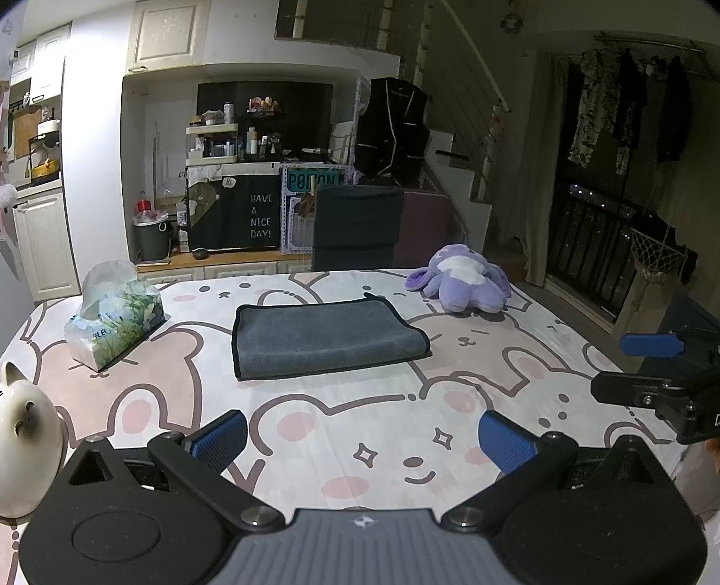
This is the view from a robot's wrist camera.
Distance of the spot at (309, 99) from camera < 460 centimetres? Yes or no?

Yes

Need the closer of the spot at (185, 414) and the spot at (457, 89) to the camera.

The spot at (185, 414)

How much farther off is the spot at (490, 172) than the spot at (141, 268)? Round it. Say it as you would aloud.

Fifty-five centimetres

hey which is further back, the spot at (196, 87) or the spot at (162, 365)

The spot at (196, 87)

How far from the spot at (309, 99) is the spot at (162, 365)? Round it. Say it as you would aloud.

Two hundred thirty-four centimetres

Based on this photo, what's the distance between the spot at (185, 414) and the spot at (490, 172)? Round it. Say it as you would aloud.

Two hundred seventy-three centimetres

